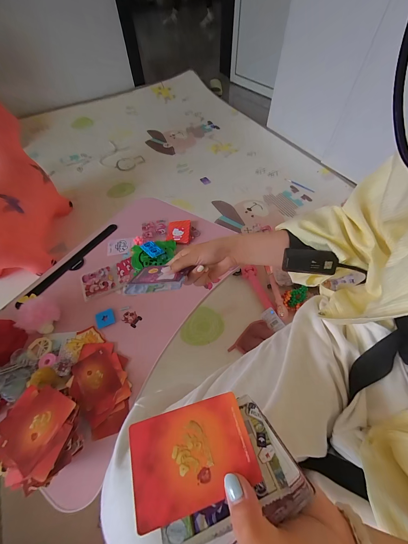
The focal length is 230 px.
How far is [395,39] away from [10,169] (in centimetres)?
129.8

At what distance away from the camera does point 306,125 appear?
106.5cm

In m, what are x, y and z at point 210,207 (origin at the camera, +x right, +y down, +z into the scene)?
(0.028, -0.285, 0.997)

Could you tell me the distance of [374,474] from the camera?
23.1cm

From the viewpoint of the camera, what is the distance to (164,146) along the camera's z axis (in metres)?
1.307

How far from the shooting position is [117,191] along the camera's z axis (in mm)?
1081

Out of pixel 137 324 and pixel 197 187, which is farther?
pixel 197 187

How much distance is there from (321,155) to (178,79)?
1113mm

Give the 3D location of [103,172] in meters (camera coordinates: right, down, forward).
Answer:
(-0.526, -0.519, 1.192)

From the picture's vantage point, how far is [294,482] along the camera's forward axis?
0.157 metres

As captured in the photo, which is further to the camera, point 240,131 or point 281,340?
point 240,131

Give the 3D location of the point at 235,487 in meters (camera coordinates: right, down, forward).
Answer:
(0.020, 0.140, 0.147)

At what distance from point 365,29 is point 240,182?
681 millimetres

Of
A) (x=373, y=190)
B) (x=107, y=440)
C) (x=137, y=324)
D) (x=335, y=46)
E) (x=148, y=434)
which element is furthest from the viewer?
(x=335, y=46)

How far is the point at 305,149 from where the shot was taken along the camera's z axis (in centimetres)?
111.9

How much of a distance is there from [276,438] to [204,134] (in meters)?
1.479

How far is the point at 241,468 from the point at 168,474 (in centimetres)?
5.1

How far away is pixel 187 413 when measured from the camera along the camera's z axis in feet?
0.584

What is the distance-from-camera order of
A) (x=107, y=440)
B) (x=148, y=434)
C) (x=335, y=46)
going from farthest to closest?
(x=335, y=46), (x=107, y=440), (x=148, y=434)

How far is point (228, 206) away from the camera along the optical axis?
3.327 feet

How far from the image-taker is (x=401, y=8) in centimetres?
66.3

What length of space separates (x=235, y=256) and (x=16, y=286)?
883 millimetres

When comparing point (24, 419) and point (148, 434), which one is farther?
point (24, 419)
